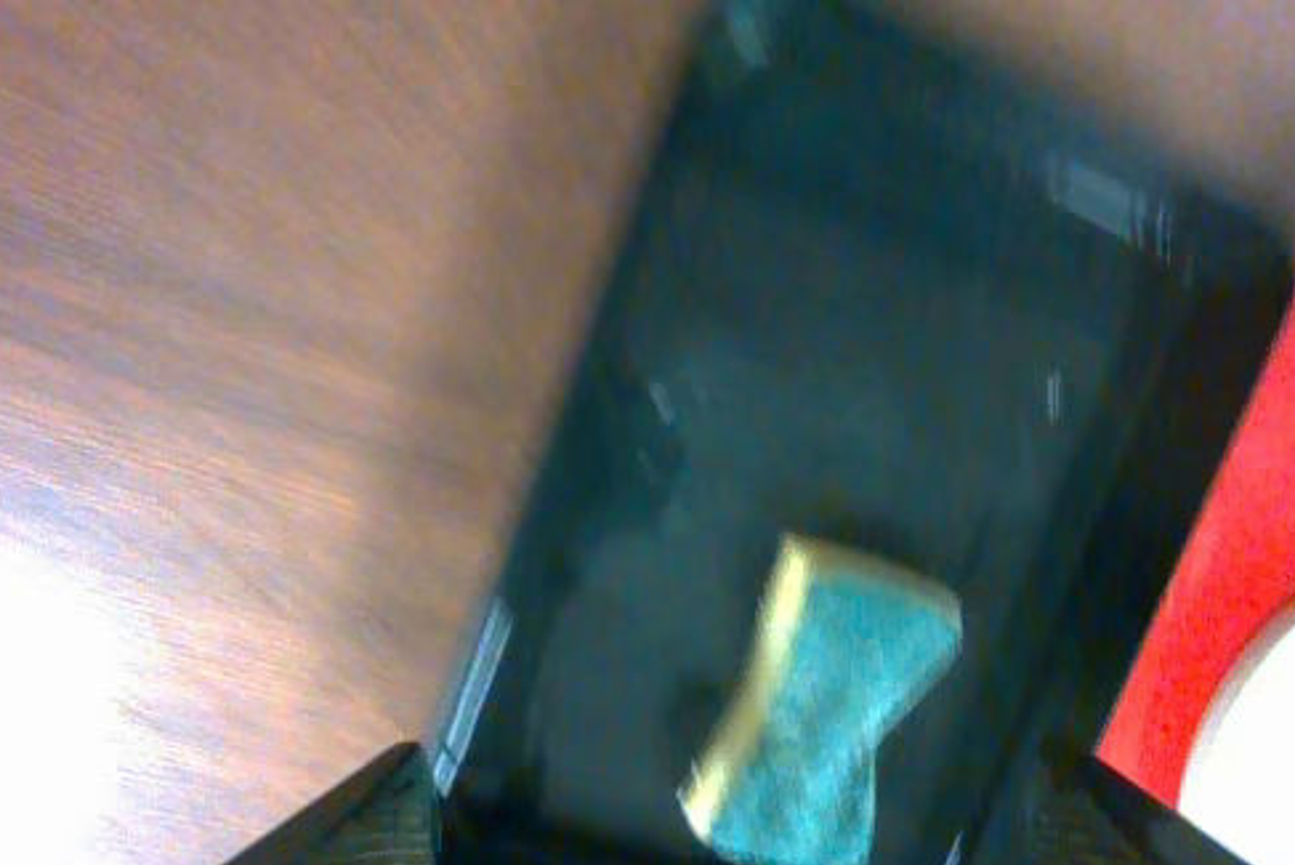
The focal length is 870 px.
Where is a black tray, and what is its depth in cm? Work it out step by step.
Pixel: (937, 328)
Endpoints: (558, 432), (1134, 653)
Apparent span = sqrt((1134 - 558)^2 + (653 - 432)^2) = 617 px
Actual span ≈ 18.6 cm
Depth = focal length * actual span / apparent span = 870 * 18.6 / 617 = 26.2 cm
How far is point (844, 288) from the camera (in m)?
0.262
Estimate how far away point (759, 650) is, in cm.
27.2
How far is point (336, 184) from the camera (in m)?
0.237
